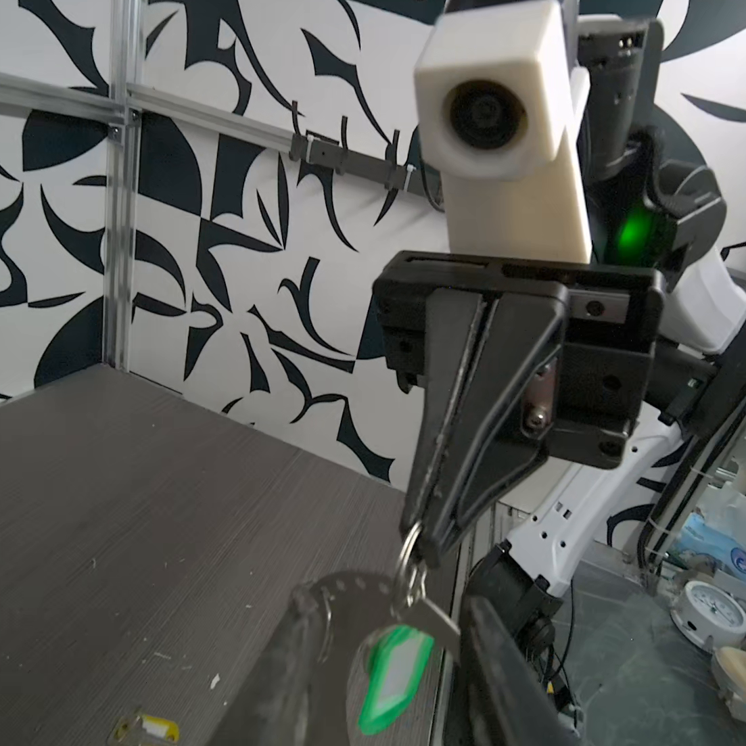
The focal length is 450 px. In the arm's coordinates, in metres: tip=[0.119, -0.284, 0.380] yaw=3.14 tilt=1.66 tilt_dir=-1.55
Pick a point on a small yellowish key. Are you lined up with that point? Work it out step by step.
Small yellowish key: at (145, 732)
Going straight down, the gripper lands: below the image
Offset right in the image ≈ -0.113 m
Offset up in the image ≈ 0.184 m
Image right, in the arm's axes = (cos(yaw), sin(yaw)) = (cos(3.14), sin(3.14)) = (-1.000, 0.002)
Image up, in the arm's axes = (-sin(yaw), cos(yaw)) = (-0.002, -1.000)
Move = offset right × image right + offset up × image up = -0.113 × (-1.000, 0.002) + 0.184 × (-0.002, -1.000) = (0.113, -0.184) m
Target = tip + move = (0.119, -0.284) + (0.113, -0.184) = (0.232, -0.468) m
Length of the move = √(0.113² + (-0.184)²) = 0.216 m
Lined up (within 0.02 m)? 0.216 ≥ 0.02, so no
